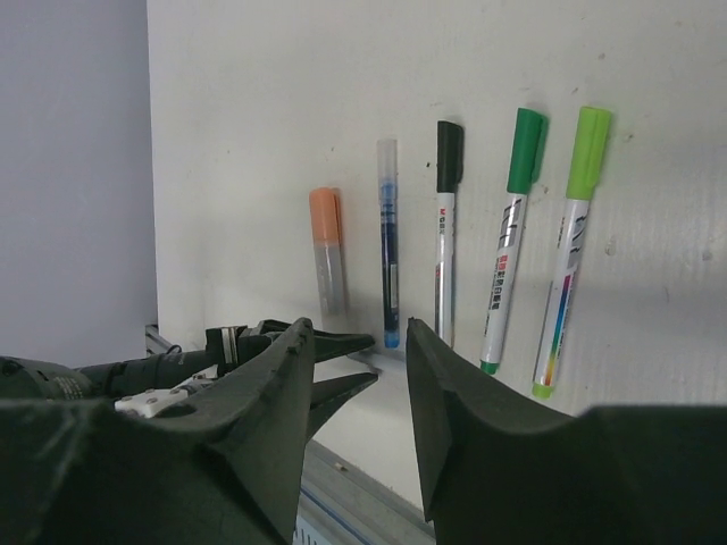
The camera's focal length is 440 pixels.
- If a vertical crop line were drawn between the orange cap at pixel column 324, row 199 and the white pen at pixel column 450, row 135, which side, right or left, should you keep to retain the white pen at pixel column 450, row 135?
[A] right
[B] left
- [A] right
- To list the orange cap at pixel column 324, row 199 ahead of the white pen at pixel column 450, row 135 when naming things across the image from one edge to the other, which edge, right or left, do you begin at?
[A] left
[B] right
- [A] left
